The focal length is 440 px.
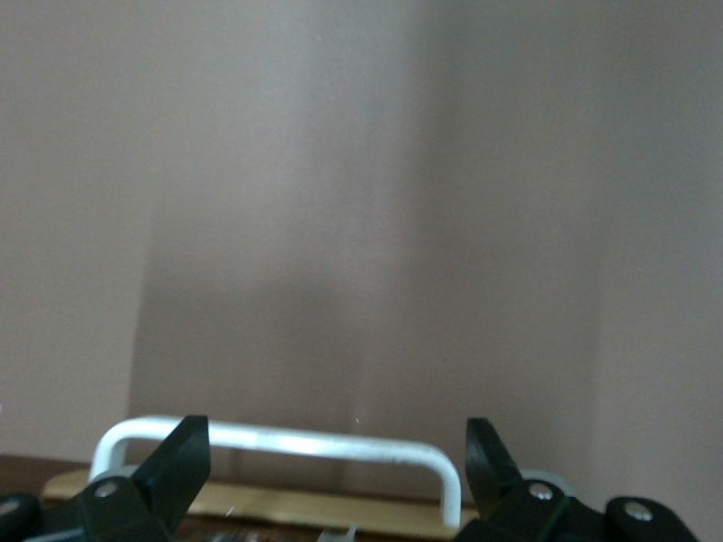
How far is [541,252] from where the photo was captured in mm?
333

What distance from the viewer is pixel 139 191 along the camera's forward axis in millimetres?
350

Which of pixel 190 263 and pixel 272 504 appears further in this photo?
pixel 190 263

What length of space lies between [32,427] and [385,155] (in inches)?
13.94

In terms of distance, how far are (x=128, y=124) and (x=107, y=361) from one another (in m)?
0.192

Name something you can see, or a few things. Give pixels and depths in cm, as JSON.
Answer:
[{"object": "handle", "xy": [295, 442], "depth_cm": 21.1}]

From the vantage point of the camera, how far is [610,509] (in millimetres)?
97

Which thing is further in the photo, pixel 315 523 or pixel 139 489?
pixel 315 523

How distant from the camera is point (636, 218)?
1.083ft

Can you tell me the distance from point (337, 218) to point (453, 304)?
0.111m

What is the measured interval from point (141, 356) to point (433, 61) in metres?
0.327

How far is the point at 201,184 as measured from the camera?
0.348 m

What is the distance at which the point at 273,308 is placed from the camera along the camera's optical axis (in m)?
0.341

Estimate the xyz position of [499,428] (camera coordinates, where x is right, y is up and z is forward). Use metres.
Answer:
(0.101, -0.115, 0.328)

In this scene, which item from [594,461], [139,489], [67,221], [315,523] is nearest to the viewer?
[139,489]

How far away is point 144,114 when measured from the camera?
0.353 m

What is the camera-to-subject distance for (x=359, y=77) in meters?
0.345

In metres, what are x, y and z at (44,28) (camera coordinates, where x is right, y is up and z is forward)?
(-0.265, 0.205, 0.361)
